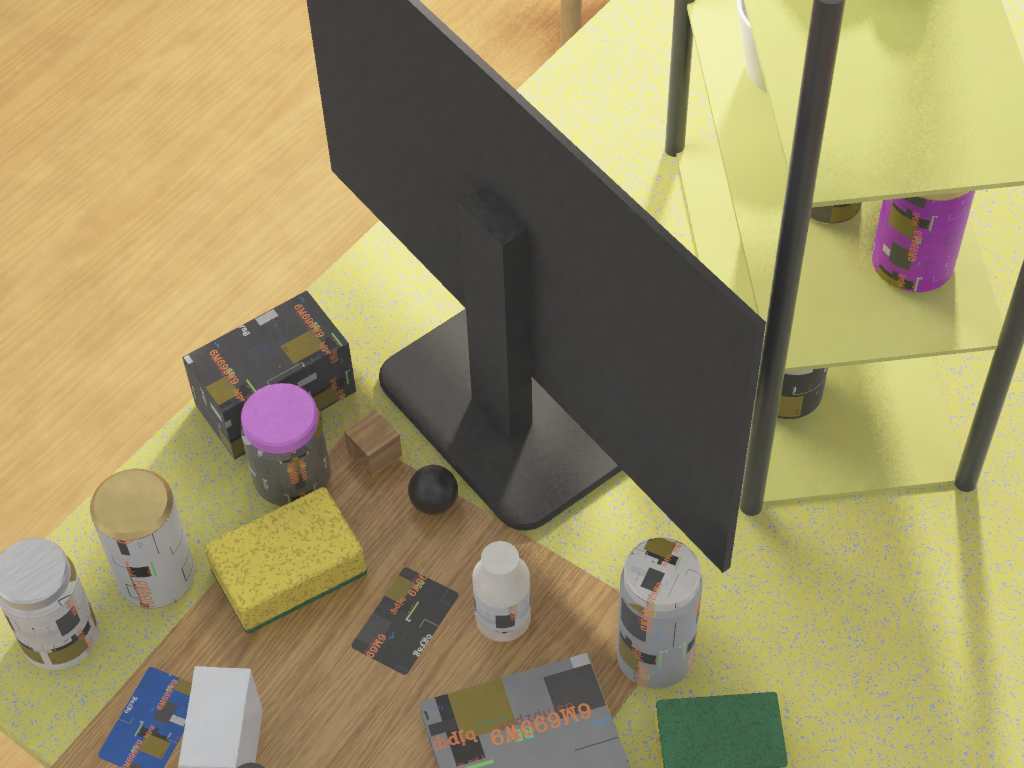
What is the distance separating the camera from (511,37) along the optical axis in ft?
9.884

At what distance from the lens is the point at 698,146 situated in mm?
1911

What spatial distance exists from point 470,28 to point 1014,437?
4.976 ft

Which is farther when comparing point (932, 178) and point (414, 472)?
point (414, 472)

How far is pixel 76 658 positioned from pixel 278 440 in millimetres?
241

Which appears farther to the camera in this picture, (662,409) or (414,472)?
(414,472)

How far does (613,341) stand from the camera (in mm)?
1490

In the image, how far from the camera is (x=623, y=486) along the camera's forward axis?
67.01 inches

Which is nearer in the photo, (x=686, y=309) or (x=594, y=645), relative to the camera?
(x=686, y=309)

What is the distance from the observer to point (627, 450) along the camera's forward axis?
1585mm

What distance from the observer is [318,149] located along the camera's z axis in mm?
2894

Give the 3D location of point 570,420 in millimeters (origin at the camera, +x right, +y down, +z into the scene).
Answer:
(51, 32, 1727)

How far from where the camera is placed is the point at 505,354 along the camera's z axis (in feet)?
5.302

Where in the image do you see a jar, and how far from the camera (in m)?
(46, 604), 1.528 m

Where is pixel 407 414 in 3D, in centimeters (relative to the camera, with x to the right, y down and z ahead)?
(-9.2, 2.7, 173.7)

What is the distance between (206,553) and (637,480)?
0.361 metres

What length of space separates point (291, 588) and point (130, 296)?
1.229m

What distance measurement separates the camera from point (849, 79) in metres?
1.418

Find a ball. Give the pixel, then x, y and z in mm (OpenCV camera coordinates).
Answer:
[433, 489], at (-66, 88, 1655)
